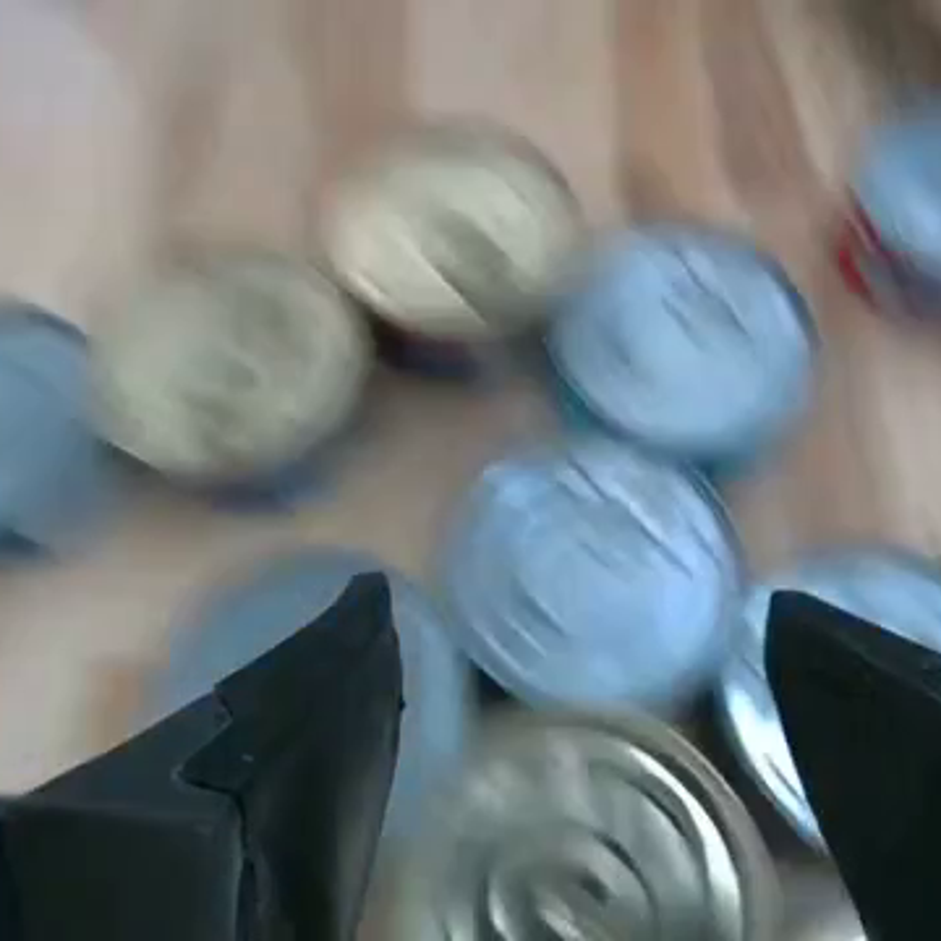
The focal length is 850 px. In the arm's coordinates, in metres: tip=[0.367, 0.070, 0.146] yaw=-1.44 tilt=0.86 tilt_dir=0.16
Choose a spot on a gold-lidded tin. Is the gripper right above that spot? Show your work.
Gold-lidded tin: pixel (589, 835)
Where the gripper would land: (575, 774)
Error right in the picture ≈ 0.002 m
Error up in the picture ≈ -0.013 m
Picture right, in the arm's axes = (cos(yaw), sin(yaw)) = (cos(-1.44), sin(-1.44)) = (0.130, -0.991)
Picture up, in the arm's axes = (-sin(yaw), cos(yaw)) = (0.991, 0.130)
Move = error right × picture right + error up × picture up = 0.002 × (0.130, -0.991) + (-0.013) × (0.991, 0.130) = (-0.013, -0.004) m
Goal = tip + move = (0.367, 0.070) + (-0.013, -0.004) = (0.354, 0.066) m
Length of the move = √((-0.013)² + (-0.004)²) = 0.014 m
Lined up (within 0.02 m)? 0.014 < 0.02, so yes
